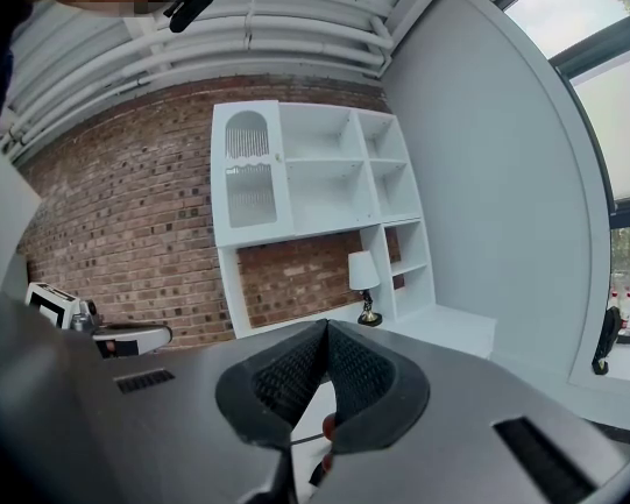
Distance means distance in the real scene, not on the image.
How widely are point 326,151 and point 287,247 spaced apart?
623 millimetres

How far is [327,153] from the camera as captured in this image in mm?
971

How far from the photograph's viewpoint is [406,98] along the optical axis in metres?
0.943

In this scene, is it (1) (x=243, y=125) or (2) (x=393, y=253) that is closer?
(1) (x=243, y=125)

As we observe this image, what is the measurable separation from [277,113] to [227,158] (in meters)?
0.317

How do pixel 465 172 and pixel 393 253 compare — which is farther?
pixel 393 253

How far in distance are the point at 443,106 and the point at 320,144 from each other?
32.85 inches

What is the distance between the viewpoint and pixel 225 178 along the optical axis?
0.630m

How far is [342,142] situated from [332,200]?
366 mm

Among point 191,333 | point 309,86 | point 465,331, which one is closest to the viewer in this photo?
point 465,331

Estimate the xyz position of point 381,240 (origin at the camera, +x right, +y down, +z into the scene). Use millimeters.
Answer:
(321, -54, 815)

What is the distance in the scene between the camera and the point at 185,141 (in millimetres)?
858

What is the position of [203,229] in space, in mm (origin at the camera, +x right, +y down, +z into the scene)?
(-623, -114, 900)

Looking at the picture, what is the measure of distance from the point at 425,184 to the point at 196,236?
146.6 centimetres

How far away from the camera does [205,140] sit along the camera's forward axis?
886 millimetres

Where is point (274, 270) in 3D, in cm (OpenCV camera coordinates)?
(-22.9, 10.6, 98.8)

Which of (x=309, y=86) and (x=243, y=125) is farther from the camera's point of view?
(x=309, y=86)

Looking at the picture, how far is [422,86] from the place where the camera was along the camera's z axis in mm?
790

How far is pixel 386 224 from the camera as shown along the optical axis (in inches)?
31.52

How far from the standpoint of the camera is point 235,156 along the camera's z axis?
63.6 cm

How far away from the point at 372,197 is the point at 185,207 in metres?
1.017

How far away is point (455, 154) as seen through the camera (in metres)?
0.753

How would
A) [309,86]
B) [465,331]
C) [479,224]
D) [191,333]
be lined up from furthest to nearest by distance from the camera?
[309,86], [191,333], [479,224], [465,331]
